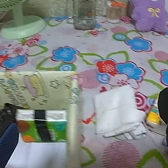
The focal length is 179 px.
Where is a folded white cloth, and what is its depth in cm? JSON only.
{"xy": [116, 112], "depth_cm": 27.6}
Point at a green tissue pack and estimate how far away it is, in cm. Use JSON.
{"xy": [46, 127], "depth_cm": 23.5}
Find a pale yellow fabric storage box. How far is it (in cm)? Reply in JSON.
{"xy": [20, 85], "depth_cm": 25.9}
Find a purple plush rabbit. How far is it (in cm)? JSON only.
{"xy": [149, 3], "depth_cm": 55.7}
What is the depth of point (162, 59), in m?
0.46
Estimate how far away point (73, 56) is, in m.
0.46
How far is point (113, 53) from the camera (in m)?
0.47
